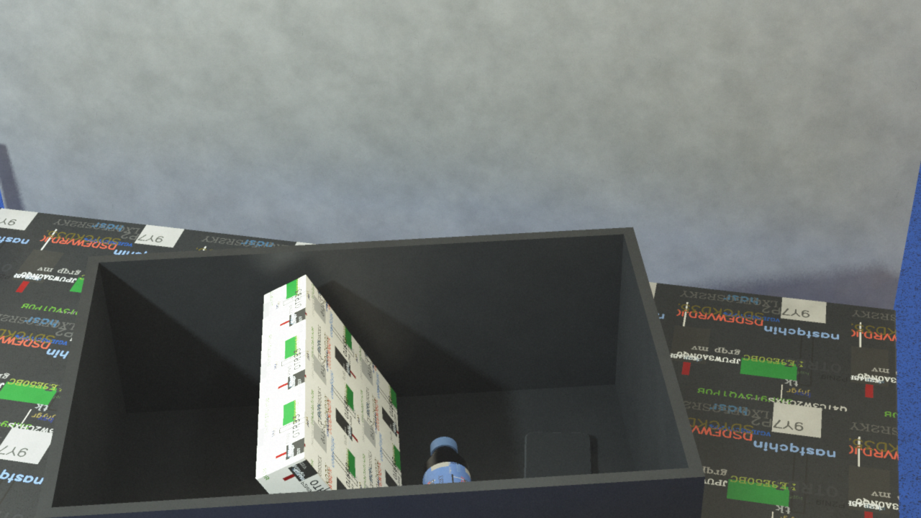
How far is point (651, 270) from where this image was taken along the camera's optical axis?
2.161 metres

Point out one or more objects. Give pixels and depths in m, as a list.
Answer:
- box (321,401): 1.578 m

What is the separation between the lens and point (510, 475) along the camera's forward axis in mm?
1736

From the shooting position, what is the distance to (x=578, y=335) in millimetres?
1813

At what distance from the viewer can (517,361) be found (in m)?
1.829

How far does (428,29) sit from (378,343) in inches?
17.78

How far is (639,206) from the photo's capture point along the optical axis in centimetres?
210.5

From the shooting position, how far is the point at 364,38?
2.044 meters

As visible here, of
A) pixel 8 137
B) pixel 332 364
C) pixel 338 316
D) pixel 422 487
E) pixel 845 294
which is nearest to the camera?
pixel 422 487

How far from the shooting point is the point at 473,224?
7.151ft

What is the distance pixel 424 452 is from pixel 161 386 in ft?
1.034

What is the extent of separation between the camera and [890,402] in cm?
183.2

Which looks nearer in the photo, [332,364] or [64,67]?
[332,364]

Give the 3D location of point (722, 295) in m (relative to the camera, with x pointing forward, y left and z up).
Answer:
(2.004, -0.334, -0.046)

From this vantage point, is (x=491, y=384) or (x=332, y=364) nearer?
(x=332, y=364)

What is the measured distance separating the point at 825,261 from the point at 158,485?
0.930 m

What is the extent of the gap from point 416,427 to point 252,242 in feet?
1.453

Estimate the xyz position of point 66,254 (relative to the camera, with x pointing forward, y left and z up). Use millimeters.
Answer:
(2098, 527, 6)
